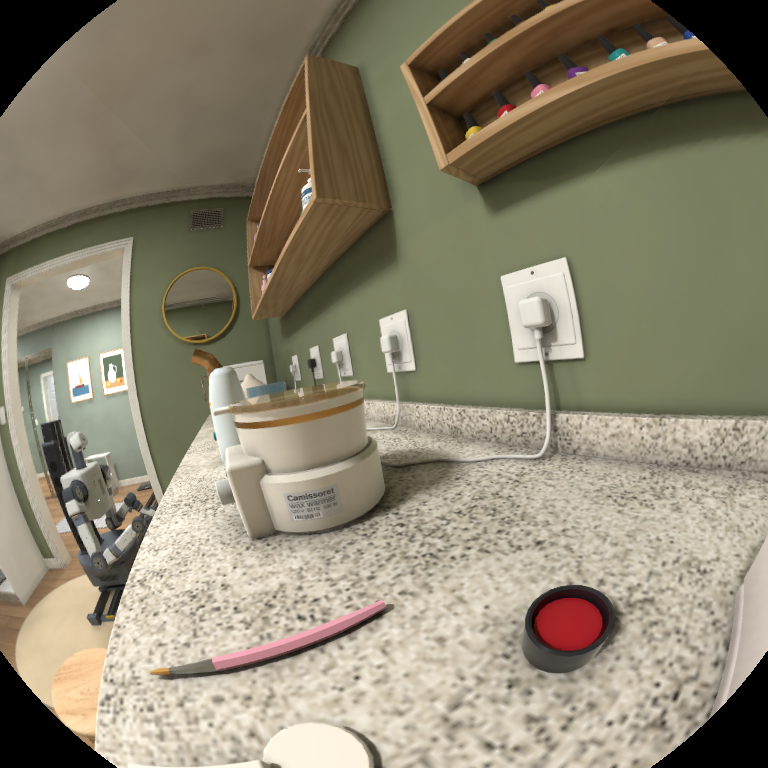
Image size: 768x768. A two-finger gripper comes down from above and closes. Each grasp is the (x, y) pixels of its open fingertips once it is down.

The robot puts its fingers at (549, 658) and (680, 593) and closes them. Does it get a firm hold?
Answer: No

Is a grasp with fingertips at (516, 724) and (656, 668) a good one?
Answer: No

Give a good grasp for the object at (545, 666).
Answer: [[506, 619], [624, 644]]

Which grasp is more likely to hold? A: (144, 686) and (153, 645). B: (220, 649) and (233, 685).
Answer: B

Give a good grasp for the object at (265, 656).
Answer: [[262, 637], [276, 675]]

